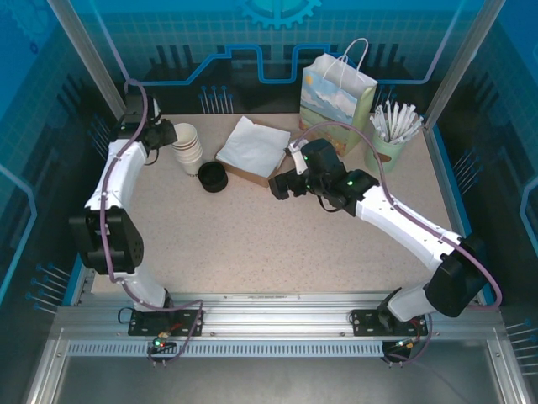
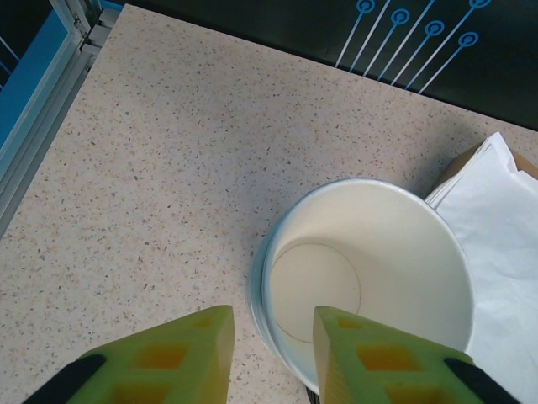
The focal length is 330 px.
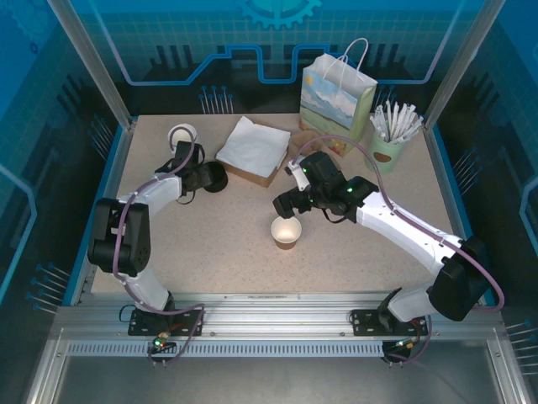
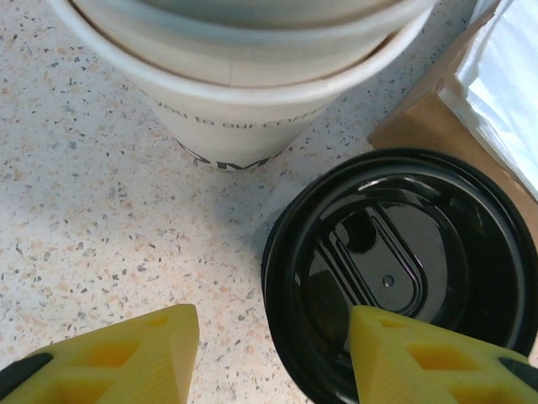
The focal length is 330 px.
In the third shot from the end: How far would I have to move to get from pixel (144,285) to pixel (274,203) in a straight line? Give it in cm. 14.5 centimeters
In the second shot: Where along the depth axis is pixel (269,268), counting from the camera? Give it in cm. 12.7 centimeters
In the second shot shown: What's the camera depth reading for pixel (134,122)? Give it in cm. 33.9 centimeters
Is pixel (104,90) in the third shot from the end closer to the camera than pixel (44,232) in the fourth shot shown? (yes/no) No
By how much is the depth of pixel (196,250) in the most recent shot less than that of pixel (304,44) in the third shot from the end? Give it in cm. 22.1 centimeters
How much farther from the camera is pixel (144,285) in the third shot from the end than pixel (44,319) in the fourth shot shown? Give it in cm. 14.9 centimeters
